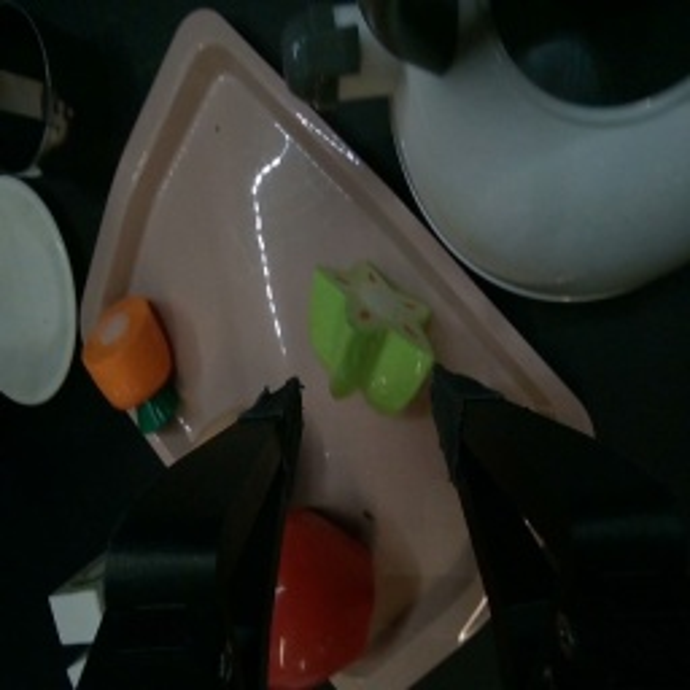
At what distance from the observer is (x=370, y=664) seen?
0.20m

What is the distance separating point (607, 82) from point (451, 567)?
0.15 meters

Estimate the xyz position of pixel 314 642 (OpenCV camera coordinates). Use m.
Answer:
(-0.012, 0.089, 0.168)

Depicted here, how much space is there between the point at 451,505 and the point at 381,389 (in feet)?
0.17

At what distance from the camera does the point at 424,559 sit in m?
0.18

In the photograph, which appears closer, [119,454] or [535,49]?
[535,49]

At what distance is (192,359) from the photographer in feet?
0.71

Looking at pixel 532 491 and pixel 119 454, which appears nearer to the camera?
pixel 532 491

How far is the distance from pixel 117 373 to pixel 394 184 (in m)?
0.14

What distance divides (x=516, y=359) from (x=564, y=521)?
8.9 cm

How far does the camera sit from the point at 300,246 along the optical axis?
186mm

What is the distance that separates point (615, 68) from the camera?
0.438 feet

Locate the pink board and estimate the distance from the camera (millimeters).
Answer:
[238,190], 193 millimeters

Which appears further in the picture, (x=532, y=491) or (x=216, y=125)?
(x=216, y=125)

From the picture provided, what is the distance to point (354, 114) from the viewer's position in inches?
6.73

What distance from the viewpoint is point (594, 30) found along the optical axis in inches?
5.28

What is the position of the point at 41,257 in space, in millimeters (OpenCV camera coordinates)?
(-175, -38, 242)

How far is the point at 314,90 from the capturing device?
108mm
